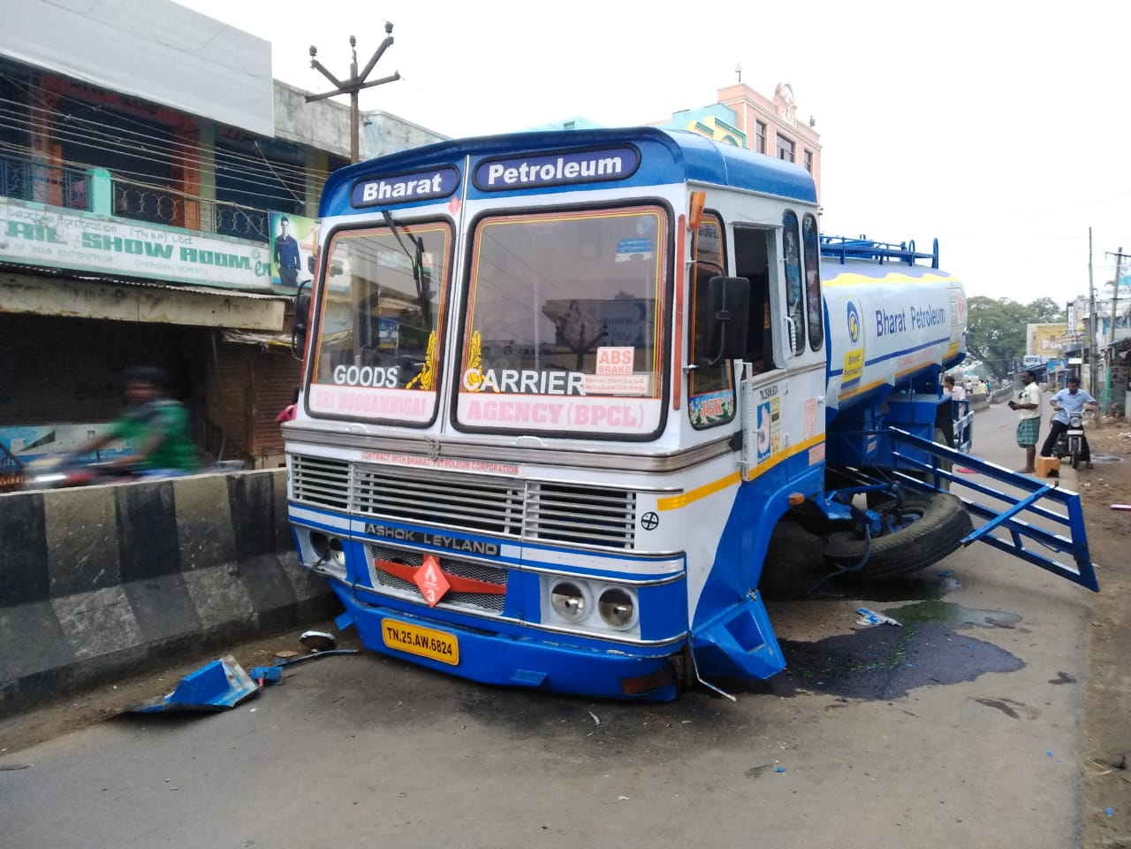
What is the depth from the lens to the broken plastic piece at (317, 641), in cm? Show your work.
Edges: (299, 641), (336, 641)
Real size across the view ≈ 22.5 cm
Size in the image = 336 - 299 = 37 px
Focal length ≈ 870 px
Distance from the camera = focal length · real size / size in the image = 870 · 22.5 / 37 = 529.1 cm
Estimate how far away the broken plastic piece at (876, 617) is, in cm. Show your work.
Edges: (858, 622), (901, 624)
Real size across the view ≈ 30.5 cm
Size in the image = √((901 - 858)² + (624 - 622)²) = 43 px
Distance from the camera = focal length · real size / size in the image = 870 · 30.5 / 43 = 617.1 cm
